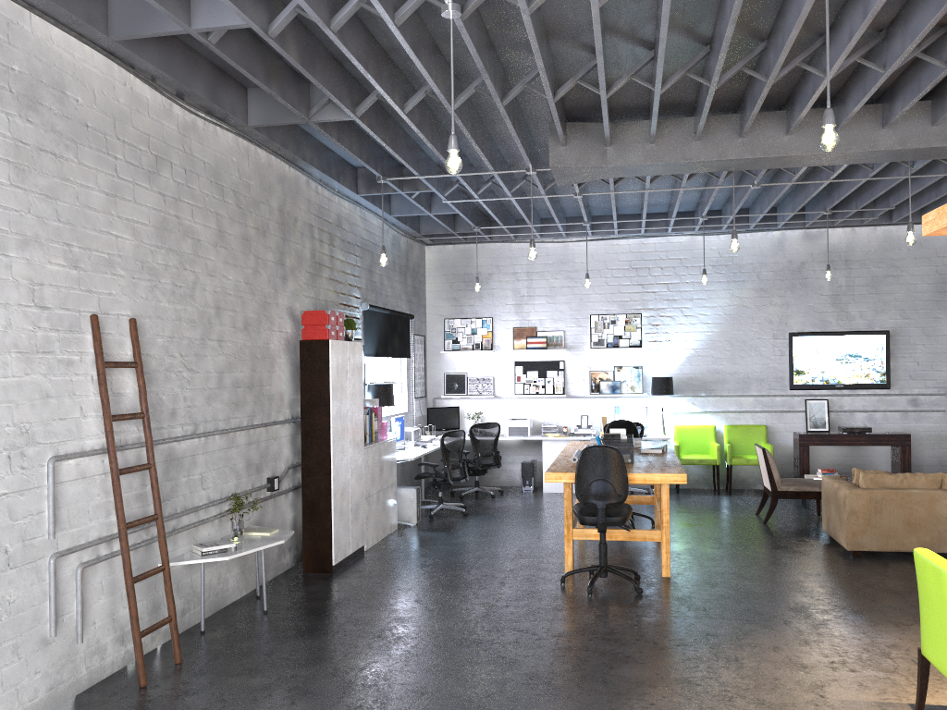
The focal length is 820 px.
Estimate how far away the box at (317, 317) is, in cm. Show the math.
Edge pixels: (301, 317), (337, 317)
Real size: about 32.1 cm
Apparent size = 337 - 301 = 36 px
Depth = focal length * real size / apparent size = 820 * 32.1 / 36 = 731.2 cm
